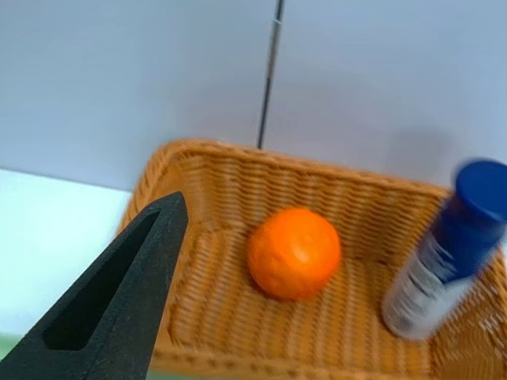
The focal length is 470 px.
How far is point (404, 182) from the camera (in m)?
0.422
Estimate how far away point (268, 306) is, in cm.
40.1
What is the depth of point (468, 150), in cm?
39.9
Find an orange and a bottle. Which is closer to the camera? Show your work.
Orange: pixel (294, 253), depth ≈ 35.8 cm
Bottle: pixel (452, 260), depth ≈ 30.8 cm
Comparison: 30.8 < 35.8
Answer: bottle
